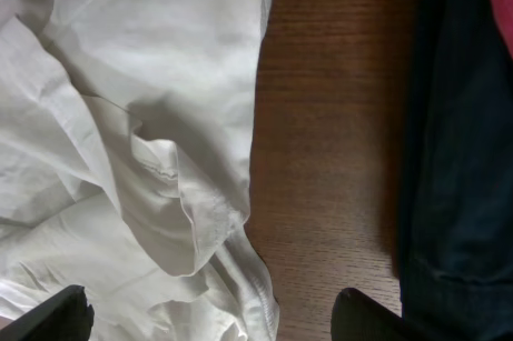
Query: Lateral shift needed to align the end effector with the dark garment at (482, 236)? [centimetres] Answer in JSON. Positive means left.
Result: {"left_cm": -10.1}
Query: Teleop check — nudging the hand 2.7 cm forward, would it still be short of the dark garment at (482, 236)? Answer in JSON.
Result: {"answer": true}
